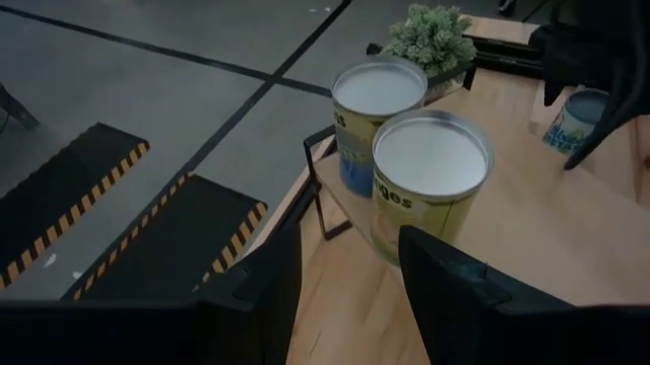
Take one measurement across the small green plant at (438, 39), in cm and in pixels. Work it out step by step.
True span ≈ 11.6 cm
Edges: (404, 22), (472, 57)
Span in pixels = √((472 - 404)² + (57 - 22)²) = 76 px
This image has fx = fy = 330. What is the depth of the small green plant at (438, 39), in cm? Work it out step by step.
Distance from the camera = focal length · true span / span in pixels = 330 · 11.6 / 76 = 50.4 cm
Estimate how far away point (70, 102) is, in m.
2.15
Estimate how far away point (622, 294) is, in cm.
22.4
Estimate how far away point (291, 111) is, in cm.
188.7
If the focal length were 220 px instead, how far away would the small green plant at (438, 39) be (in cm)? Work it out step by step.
Distance from the camera = focal length · true span / span in pixels = 220 · 11.6 / 76 = 33.6 cm
